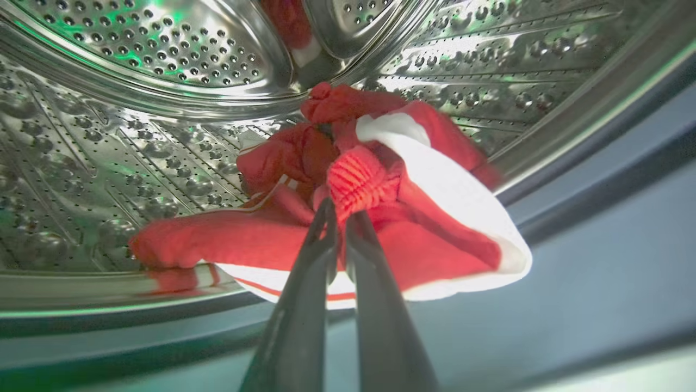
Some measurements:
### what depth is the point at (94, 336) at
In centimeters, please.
11.0

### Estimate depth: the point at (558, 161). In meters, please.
0.136

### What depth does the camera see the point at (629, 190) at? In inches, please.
4.7

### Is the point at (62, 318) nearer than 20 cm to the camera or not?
yes

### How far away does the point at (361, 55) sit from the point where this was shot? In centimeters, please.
38.3

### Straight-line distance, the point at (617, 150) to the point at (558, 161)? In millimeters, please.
25

